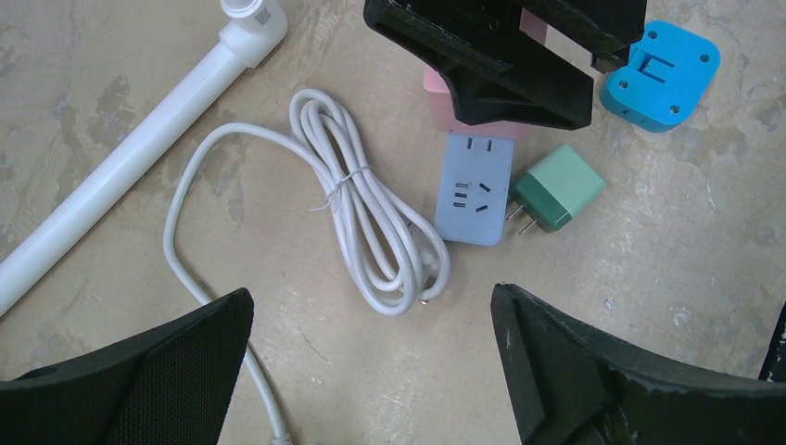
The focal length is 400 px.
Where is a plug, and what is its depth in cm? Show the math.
Location: (561, 184)
Endpoints: (529, 215), (584, 160)
Apparent size = sqrt((584 - 529)**2 + (215 - 160)**2) = 78 px
Physical size ~ 4.8 cm
Depth = focal length * physical size / apparent size = 400 * 4.8 / 78 = 24.6 cm
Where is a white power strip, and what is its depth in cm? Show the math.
Location: (478, 157)
Endpoints: (440, 185), (507, 193)
Apparent size = sqrt((507 - 440)**2 + (193 - 185)**2) = 67 px
Physical size ~ 4.3 cm
Depth = focal length * physical size / apparent size = 400 * 4.3 / 67 = 25.7 cm
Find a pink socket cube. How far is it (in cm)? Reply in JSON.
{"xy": [443, 116], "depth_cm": 23.3}
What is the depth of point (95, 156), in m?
0.328
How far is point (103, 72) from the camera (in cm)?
33.7
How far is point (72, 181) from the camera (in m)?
0.328
